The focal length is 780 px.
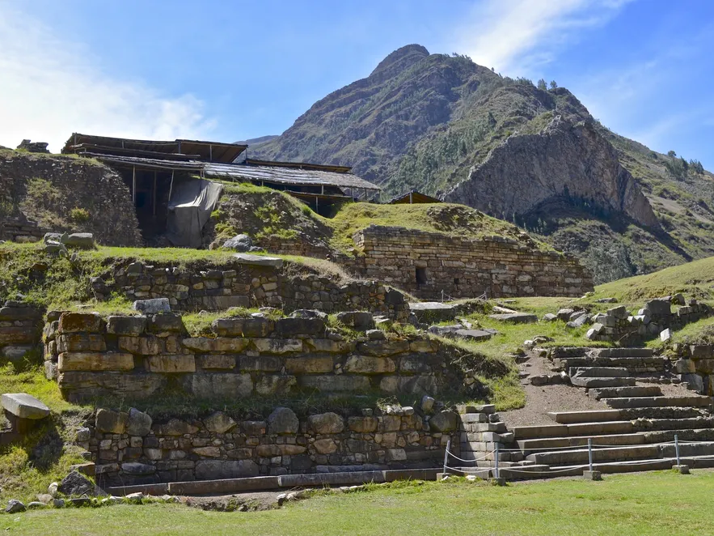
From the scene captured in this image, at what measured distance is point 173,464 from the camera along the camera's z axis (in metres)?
11.6

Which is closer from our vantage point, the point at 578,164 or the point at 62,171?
the point at 62,171

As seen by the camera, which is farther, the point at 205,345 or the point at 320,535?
the point at 205,345

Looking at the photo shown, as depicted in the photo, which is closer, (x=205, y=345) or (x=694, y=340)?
(x=205, y=345)

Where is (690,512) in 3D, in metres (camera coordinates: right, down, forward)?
(3.80, 2.78, 9.00)

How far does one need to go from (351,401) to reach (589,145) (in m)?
67.0

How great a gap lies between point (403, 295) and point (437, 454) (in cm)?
644

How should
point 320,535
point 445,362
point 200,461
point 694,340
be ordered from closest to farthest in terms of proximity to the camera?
point 320,535 → point 200,461 → point 445,362 → point 694,340

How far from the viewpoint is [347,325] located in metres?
14.1

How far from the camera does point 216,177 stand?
31.7 metres

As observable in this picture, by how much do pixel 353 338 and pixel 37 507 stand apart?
20.1ft

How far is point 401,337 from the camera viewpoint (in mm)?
14239

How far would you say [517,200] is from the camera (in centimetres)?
7096

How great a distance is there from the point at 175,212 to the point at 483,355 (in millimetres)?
17046

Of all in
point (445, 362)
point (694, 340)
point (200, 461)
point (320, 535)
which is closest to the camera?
point (320, 535)

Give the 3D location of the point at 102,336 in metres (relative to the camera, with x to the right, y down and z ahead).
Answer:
(-3.95, 1.06, 12.13)

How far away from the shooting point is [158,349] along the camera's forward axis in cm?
1239

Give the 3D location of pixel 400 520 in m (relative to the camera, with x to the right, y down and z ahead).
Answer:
(0.50, 2.89, 9.02)

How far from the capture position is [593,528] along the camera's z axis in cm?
839

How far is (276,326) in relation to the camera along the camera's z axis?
1335 centimetres

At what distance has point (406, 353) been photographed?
14233 mm

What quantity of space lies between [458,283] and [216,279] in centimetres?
1582

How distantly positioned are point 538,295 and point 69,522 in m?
25.7
